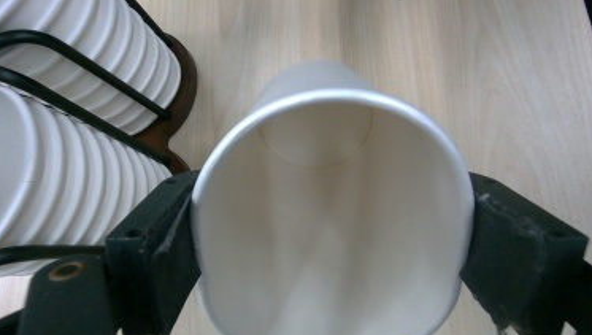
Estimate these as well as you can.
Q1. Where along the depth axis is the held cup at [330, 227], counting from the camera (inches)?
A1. 5.8

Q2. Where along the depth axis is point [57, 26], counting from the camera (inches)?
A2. 6.8

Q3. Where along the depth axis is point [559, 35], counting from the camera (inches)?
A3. 8.7

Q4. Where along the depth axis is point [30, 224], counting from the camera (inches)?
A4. 5.7

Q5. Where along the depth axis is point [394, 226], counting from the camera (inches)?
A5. 4.6

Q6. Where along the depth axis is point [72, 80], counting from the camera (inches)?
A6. 7.7

